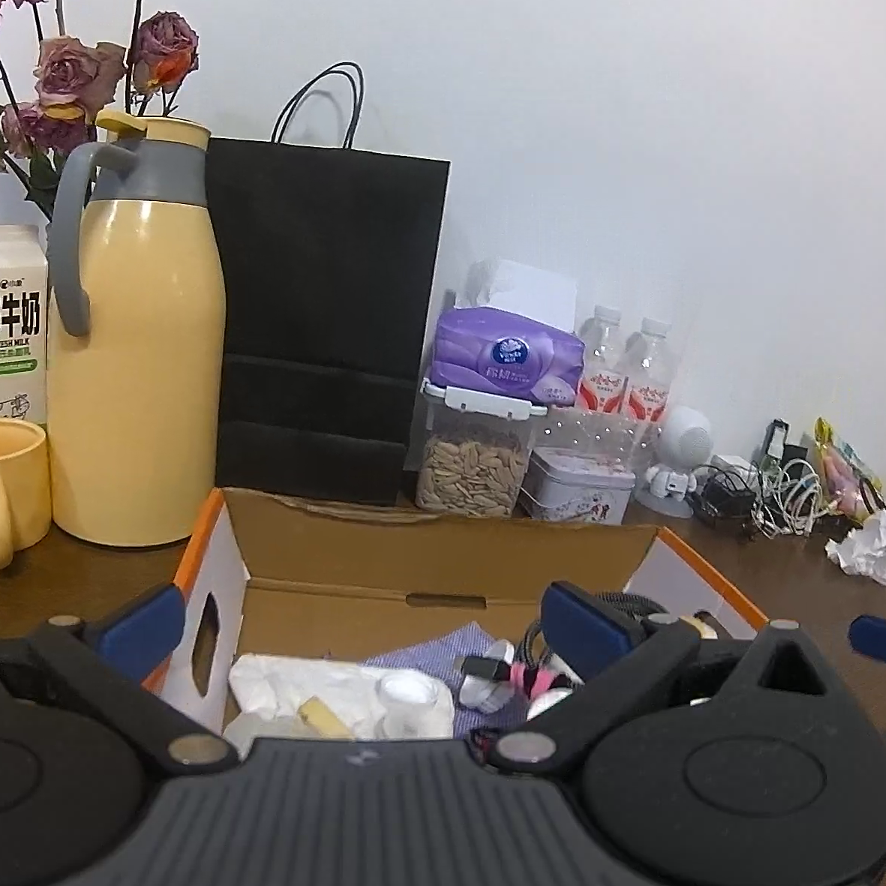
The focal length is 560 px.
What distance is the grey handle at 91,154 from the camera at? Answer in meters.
Roughly 0.276 m.
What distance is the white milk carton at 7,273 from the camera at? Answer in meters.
Roughly 0.398 m.
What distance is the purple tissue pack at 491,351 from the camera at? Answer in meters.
Roughly 0.482 m.
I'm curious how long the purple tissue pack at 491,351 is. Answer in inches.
It's about 5.4 in long.
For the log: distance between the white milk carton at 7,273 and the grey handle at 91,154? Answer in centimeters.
They're about 19.1 cm apart.
